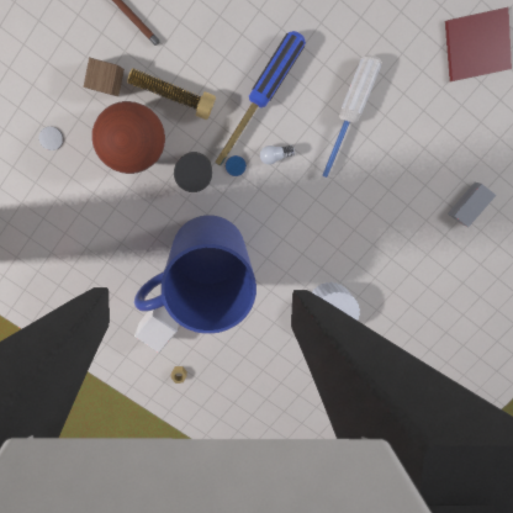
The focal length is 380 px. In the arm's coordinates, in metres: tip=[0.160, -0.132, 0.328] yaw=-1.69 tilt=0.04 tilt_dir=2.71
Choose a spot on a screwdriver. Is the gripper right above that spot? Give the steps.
Screwdriver: at (268, 83)
Going straight down, the gripper lands at: (206, 195)
Offset right in the picture ≈ 0.056 m
Offset up in the picture ≈ 0.112 m
Picture right, in the arm's axes = (cos(yaw), sin(yaw)) = (cos(-1.69), sin(-1.69)) = (-0.119, -0.993)
Picture up, in the arm's axes = (-sin(yaw), cos(yaw)) = (0.993, -0.119)
Move = offset right * picture right + offset up * picture up = 0.056 * (-0.119, -0.993) + 0.112 * (0.993, -0.119) = (0.105, -0.069) m
Target = tip + move = (0.160, -0.132) + (0.105, -0.069) = (0.265, -0.201) m
Length of the move = sqrt(0.105^2 + (-0.069)^2) = 0.126 m
Lined up (within 0.02 m)? 0.126 >= 0.02, so no
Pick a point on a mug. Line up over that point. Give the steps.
Mug: at (204, 278)
Going straight down, the gripper lands at: (206, 195)
Offset right in the picture ≈ 0.000 m
Offset up in the picture ≈ -0.090 m
Picture right, in the arm's axes = (cos(yaw), sin(yaw)) = (cos(-1.69), sin(-1.69)) = (-0.119, -0.993)
Picture up, in the arm's axes = (-sin(yaw), cos(yaw)) = (0.993, -0.119)
Move = offset right * picture right + offset up * picture up = 0.000 * (-0.119, -0.993) + (-0.090) * (0.993, -0.119) = (-0.089, 0.011) m
Target = tip + move = (0.160, -0.132) + (-0.089, 0.011) = (0.071, -0.121) m
Length of the move = sqrt((-0.089)^2 + 0.011^2) = 0.090 m
Already lined up (within 0.02 m)? 0.090 >= 0.02, so no
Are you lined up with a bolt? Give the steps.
Bolt: at (173, 93)
Going straight down, the gripper lands at: (206, 195)
Offset right in the picture ≈ -0.033 m
Offset up in the picture ≈ 0.102 m
Picture right, in the arm's axes = (cos(yaw), sin(yaw)) = (cos(-1.69), sin(-1.69)) = (-0.119, -0.993)
Picture up, in the arm's axes = (-sin(yaw), cos(yaw)) = (0.993, -0.119)
Move = offset right * picture right + offset up * picture up = -0.033 * (-0.119, -0.993) + 0.102 * (0.993, -0.119) = (0.105, 0.021) m
Target = tip + move = (0.160, -0.132) + (0.105, 0.021) = (0.265, -0.111) m
Length of the move = sqrt(0.105^2 + 0.021^2) = 0.107 m
Lined up (within 0.02 m)? 0.107 >= 0.02, so no
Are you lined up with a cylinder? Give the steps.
Cylinder: at (192, 172)
Going straight down, the gripper lands at: (206, 195)
Offset right in the picture ≈ -0.013 m
Offset up in the picture ≈ 0.029 m
Picture right, in the arm's axes = (cos(yaw), sin(yaw)) = (cos(-1.69), sin(-1.69)) = (-0.119, -0.993)
Picture up, in the arm's axes = (-sin(yaw), cos(yaw)) = (0.993, -0.119)
Move = offset right * picture right + offset up * picture up = -0.013 * (-0.119, -0.993) + 0.029 * (0.993, -0.119) = (0.030, 0.009) m
Target = tip + move = (0.160, -0.132) + (0.030, 0.009) = (0.190, -0.123) m
Length of the move = sqrt(0.030^2 + 0.009^2) = 0.031 m
Lined up (within 0.02 m)? 0.031 >= 0.02, so no
